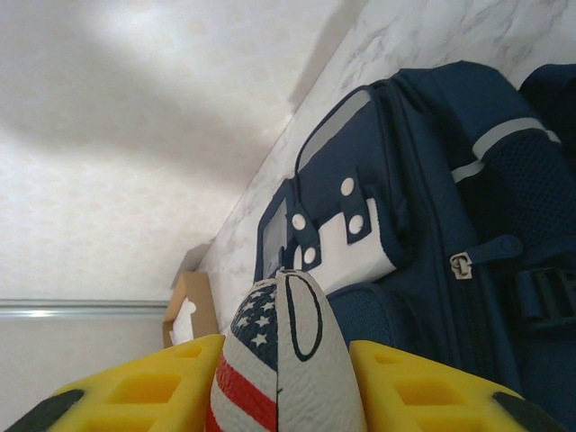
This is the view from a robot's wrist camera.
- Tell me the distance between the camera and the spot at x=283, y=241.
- 36.1 cm
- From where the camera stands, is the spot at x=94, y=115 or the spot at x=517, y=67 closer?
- the spot at x=517, y=67
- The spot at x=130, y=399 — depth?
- 7.0 cm
